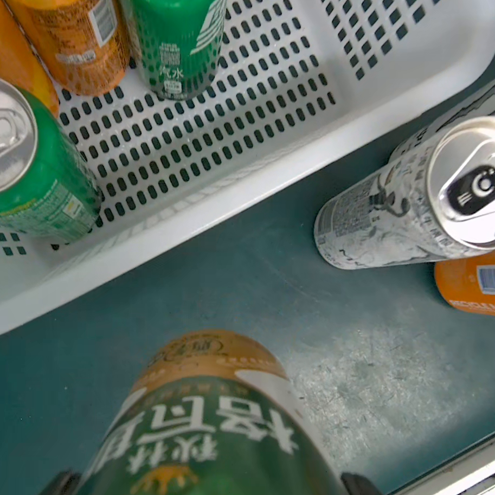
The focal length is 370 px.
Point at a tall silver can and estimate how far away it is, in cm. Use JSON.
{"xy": [456, 199], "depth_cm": 15.8}
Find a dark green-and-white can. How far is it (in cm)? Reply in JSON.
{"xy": [5, 162], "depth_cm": 17.2}
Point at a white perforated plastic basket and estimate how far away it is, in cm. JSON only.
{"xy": [348, 52], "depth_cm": 28.3}
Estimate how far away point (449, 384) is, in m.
0.306
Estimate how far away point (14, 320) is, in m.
0.186
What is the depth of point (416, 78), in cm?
22.6
